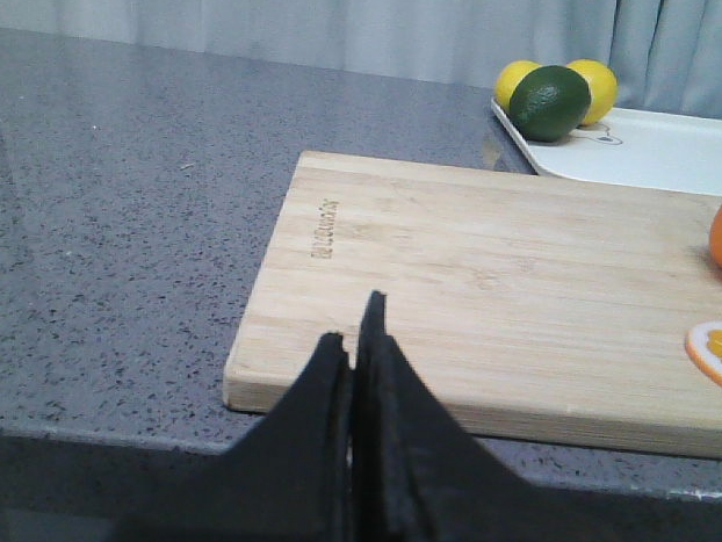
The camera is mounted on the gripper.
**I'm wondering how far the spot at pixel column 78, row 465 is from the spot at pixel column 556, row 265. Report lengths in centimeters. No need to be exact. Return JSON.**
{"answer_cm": 22}

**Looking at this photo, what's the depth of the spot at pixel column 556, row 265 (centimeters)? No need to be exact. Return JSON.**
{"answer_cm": 29}

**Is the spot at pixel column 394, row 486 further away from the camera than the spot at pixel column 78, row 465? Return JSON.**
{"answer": false}

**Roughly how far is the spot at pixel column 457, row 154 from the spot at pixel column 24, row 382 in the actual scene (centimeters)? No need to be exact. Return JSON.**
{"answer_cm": 37}

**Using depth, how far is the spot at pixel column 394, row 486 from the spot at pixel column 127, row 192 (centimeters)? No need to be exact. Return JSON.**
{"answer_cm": 32}

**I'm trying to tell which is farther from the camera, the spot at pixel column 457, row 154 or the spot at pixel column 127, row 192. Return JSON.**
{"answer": "spot at pixel column 457, row 154"}

